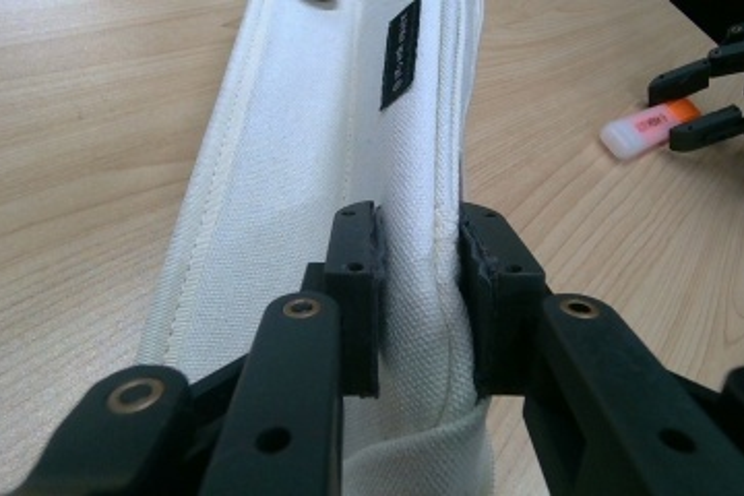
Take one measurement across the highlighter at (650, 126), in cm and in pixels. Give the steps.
True span ≈ 2.8 cm
Opposite edges: (644, 109), (657, 146)
Span in pixels = √((657 - 644)² + (146 - 109)²) = 39 px
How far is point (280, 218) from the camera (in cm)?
17.2
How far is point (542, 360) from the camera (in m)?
0.076
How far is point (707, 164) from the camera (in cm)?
33.3
